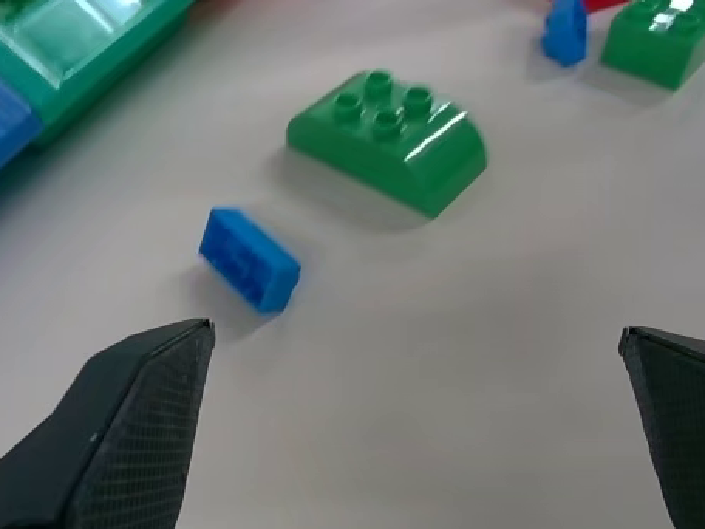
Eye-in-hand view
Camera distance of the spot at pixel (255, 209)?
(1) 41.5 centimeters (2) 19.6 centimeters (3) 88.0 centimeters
2

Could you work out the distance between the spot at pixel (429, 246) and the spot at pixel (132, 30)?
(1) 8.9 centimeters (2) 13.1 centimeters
2

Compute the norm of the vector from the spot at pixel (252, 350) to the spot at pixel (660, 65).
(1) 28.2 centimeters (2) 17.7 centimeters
2

